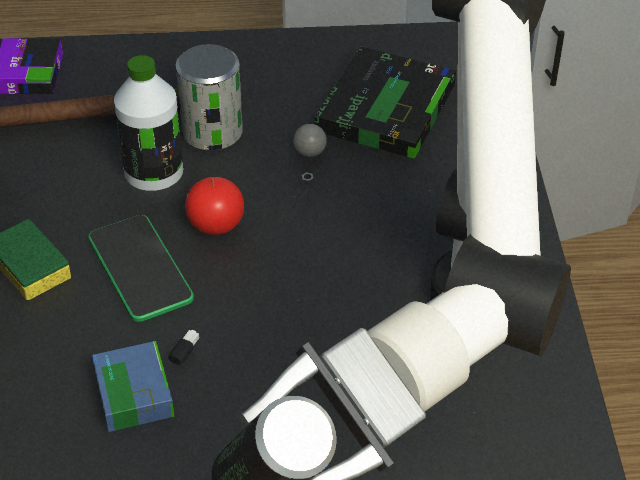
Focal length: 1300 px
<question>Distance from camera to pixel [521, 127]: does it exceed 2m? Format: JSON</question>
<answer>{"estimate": false}</answer>
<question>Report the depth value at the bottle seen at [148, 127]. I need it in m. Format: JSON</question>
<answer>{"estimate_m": 1.45}</answer>
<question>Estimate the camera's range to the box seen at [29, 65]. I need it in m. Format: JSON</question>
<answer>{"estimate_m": 1.64}</answer>
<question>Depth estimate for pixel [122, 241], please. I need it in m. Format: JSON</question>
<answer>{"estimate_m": 1.45}</answer>
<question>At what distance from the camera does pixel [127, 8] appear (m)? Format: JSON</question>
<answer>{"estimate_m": 3.38}</answer>
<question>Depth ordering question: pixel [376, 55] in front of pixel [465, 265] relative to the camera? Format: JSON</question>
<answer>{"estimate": false}</answer>
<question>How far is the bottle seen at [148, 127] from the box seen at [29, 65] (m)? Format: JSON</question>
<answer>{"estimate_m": 0.28}</answer>
